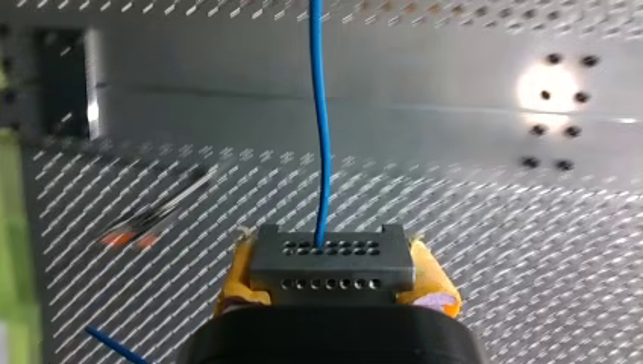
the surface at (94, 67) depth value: 430 mm
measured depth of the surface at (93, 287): 498 mm
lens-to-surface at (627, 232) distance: 433 mm
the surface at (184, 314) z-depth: 498 mm
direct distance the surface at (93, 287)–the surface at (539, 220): 466 mm
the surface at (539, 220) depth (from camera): 437 mm
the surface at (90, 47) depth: 424 mm
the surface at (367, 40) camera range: 403 mm
